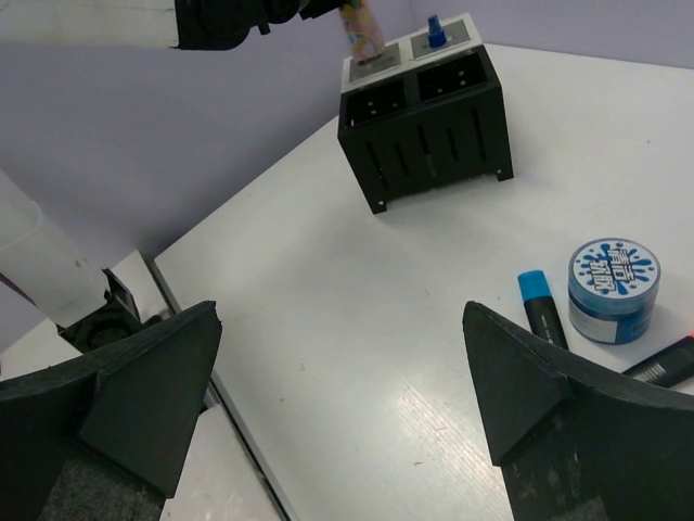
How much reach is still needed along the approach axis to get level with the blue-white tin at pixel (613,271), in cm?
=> 12.5 cm along the approach axis.
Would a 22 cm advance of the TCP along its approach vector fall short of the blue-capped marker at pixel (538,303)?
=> no
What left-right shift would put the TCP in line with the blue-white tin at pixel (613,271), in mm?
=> It comes to 207 mm right.
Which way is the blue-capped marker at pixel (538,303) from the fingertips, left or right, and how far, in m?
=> 0.175 m right, more or less.
